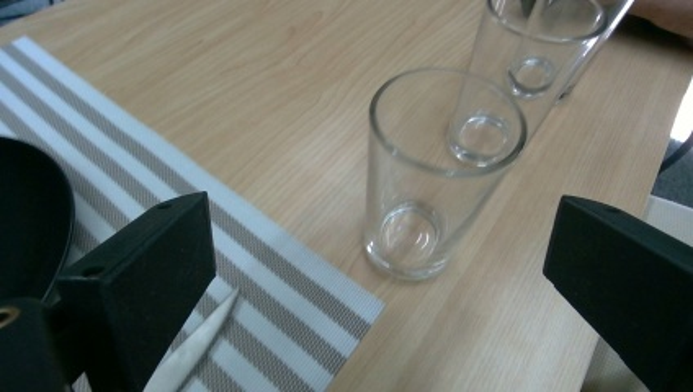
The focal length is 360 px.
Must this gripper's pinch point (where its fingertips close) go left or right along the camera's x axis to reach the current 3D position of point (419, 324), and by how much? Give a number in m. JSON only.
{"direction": "right", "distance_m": 0.032}

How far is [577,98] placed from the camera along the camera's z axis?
313 mm

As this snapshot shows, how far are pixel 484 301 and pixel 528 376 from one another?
44 millimetres

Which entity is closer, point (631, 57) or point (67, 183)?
point (67, 183)

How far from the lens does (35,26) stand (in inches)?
14.86

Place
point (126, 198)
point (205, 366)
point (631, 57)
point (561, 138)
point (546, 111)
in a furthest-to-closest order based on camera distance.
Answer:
1. point (631, 57)
2. point (561, 138)
3. point (126, 198)
4. point (546, 111)
5. point (205, 366)

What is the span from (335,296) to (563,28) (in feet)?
0.696

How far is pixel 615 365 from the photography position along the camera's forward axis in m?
0.197

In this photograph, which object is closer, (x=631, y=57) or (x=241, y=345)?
(x=241, y=345)

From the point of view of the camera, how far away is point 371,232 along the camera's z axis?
0.653ft

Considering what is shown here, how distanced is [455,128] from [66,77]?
0.359m

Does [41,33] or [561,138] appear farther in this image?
[41,33]

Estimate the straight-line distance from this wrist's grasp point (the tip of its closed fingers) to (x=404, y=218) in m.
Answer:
0.053

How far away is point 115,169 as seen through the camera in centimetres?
26.8

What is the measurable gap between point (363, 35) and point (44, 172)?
11.77 inches

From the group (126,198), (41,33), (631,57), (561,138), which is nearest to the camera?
(126,198)

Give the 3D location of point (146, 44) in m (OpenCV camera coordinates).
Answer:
(-0.204, -0.155, 0.359)

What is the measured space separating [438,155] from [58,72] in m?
0.365

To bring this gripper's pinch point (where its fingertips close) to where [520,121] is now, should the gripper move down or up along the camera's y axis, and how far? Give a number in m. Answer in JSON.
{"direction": "up", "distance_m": 0.037}

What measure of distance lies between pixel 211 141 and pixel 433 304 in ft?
0.680

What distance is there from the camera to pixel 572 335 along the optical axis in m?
0.201

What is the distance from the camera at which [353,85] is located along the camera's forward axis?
323 millimetres

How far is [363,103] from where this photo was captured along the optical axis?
12.17 inches

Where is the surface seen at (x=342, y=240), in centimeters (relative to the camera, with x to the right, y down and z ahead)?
(-0.3, 2.9, 23.5)

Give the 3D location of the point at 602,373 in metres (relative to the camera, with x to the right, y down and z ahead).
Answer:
(0.142, 0.098, 0.195)

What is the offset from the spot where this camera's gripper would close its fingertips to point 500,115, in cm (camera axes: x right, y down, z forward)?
(5.7, -4.3, 4.0)

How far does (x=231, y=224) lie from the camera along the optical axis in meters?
0.241
